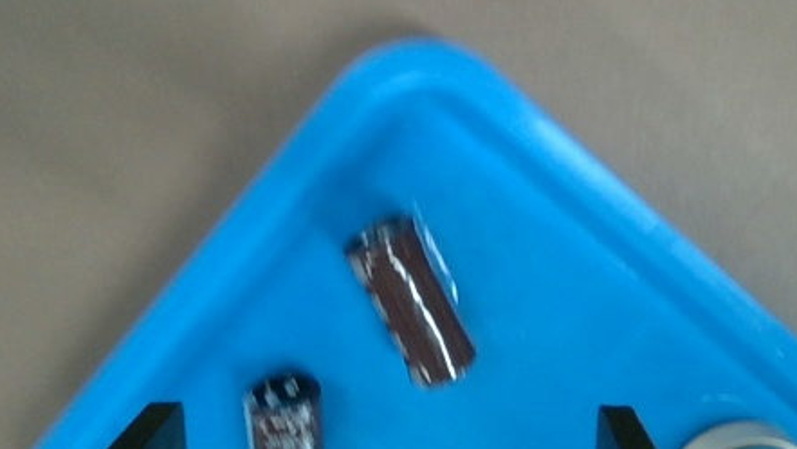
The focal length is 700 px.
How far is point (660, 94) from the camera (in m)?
0.27
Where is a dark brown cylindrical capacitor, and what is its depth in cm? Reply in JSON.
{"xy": [399, 269], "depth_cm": 25.1}
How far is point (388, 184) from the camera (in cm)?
27.1
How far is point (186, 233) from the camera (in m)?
0.28
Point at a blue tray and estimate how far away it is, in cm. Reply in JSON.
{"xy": [592, 307], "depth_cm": 28.8}
